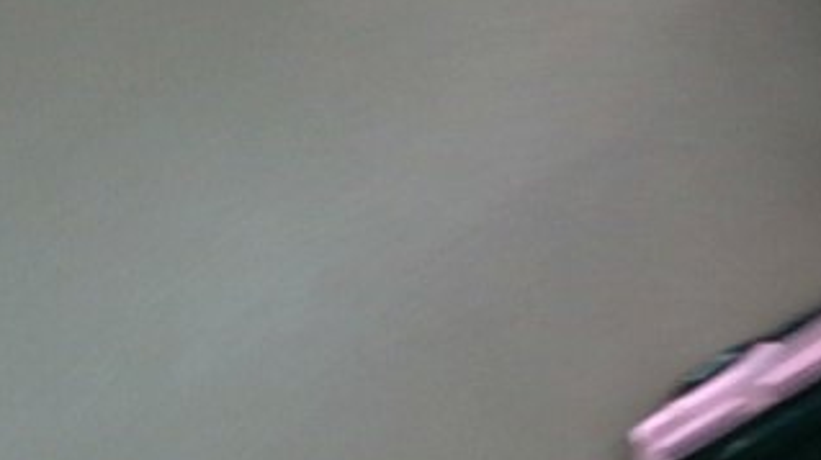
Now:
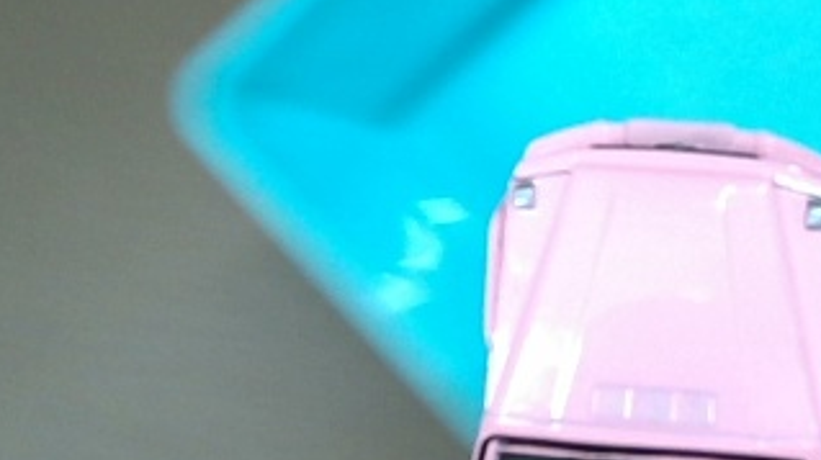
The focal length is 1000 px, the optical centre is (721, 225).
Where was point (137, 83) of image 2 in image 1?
out of view
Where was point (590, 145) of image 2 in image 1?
moved
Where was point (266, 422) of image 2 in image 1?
[708, 202]
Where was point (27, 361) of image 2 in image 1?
[401, 73]
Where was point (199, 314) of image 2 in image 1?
[640, 41]
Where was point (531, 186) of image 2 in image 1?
moved
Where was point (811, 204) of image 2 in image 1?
moved
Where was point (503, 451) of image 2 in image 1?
moved
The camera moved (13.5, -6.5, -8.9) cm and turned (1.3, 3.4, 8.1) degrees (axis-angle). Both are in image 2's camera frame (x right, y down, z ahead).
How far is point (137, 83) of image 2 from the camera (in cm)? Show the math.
Match in image 1: out of view, so can't triangulate
Depth by eye ≈ 32.8 cm
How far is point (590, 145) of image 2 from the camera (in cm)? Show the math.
Match in image 1: it moved, so can't triangulate
Depth by eye ≈ 14.6 cm
